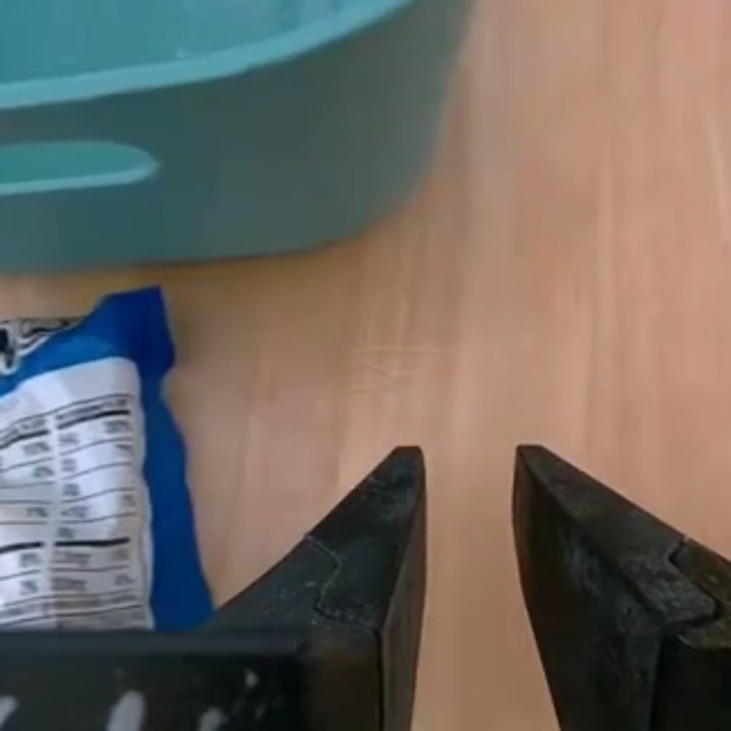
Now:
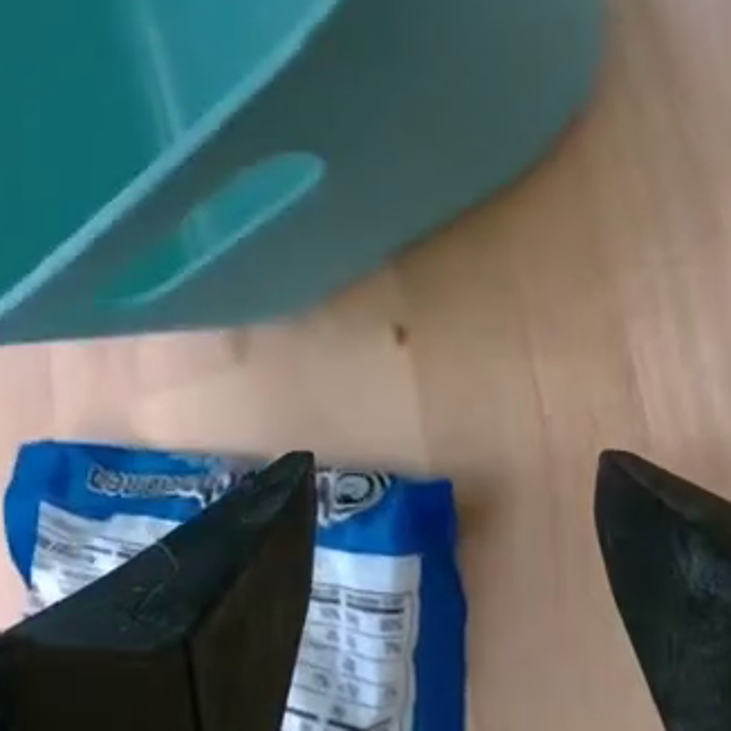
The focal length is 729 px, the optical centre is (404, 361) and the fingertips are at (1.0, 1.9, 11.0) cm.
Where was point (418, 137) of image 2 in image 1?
[250, 183]
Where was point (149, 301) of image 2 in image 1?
out of view
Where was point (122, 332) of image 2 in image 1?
out of view
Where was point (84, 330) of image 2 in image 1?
out of view
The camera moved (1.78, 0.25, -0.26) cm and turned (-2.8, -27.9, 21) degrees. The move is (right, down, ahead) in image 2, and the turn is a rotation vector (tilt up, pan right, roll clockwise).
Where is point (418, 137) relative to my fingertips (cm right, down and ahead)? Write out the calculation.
In image 1: (250, 183)
Lens distortion: small
Without the rotation = (250, 183) rotated by (2.8, 27.9, -21) degrees = (542, 148)
Disparity in x = 542 - 418 = 124 px
Pixels from centre = 542 - 404 = 138 px
Depth = (focal length × move right - pixels from centre × move ahead) / disparity = (729 × 1.78 - 138 × (-0.26)) / 124 = (1297.62 - (-35.88)) / 124 = 1333.5 / 124 = 10.8 cm
Right of the camera = (x - centre x) × depth / focal length = (418 - 404) × 10.8 / 729 = 0.2 cm
Down from the camera = (y - centre y) × depth / focal length = (137 - 361) × 10.8 / 729 = -3.3 cm
Offset = (right, down, depth) - fingertips = (0.2, -3.3, 10.8) - (1.0, 1.9, 11.0) = (-0.8, -5.2, -0.2) cm
Between the fingers? no
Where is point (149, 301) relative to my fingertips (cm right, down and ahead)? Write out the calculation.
In image 1: out of view, so can't triangulate
Estimated depth ≈ 12.2 cm
Right of the camera = (x - centre x) × depth / focal length = (149 - 404) × 12.2 / 729 = -4.3 cm
Down from the camera = (y - centre y) × depth / focal length = (301 - 361) × 12.2 / 729 = -1.0 cm
Offset = (right, down, depth) - fingertips = (-4.3, -1.0, 12.2) - (1.0, 1.9, 11.0) = (-5.3, -2.9, 1.2) cm
Between the fingers? no
